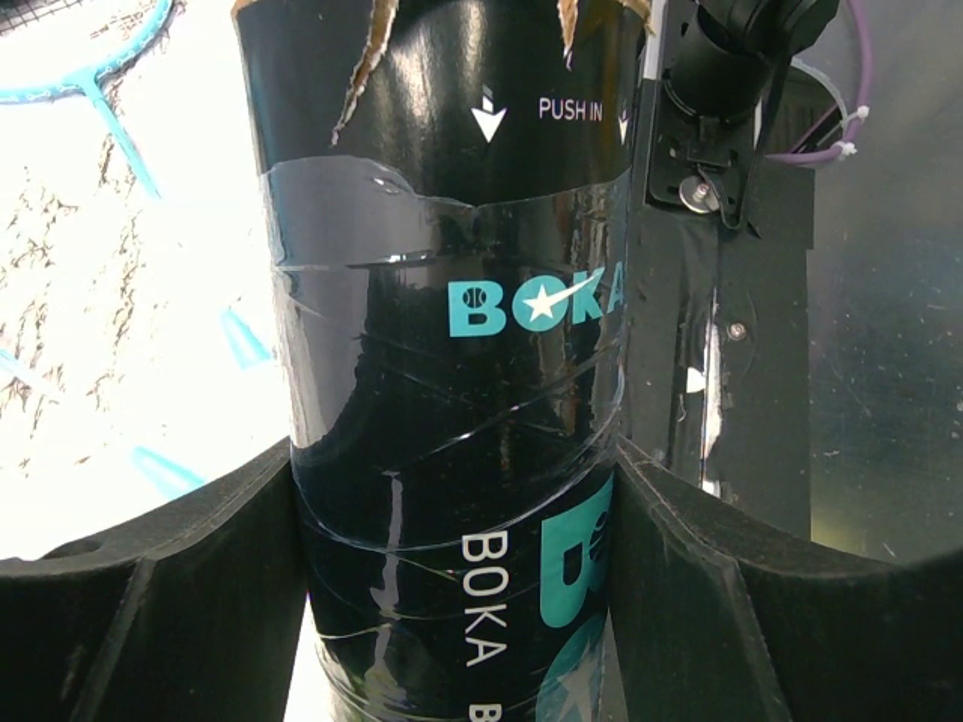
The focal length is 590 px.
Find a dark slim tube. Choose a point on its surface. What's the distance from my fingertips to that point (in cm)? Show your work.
Where the fingertips would meet: pixel (460, 442), depth: about 14.9 cm
Dark slim tube: pixel (449, 239), depth: about 7.7 cm
Forward = object depth - fingertip depth = 7.7 - 14.9 = -7.2 cm
Right of the fingertips: about 0.2 cm
Down from the fingertips: about -3.6 cm
Total distance = sqrt(forward^2 + right^2 + down^2) = sqrt((-7.2)^2 + 0.2^2 + (-3.6)^2) = 8.1 cm
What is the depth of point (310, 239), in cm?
8.2
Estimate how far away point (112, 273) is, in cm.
35.6
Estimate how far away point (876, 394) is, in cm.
35.6
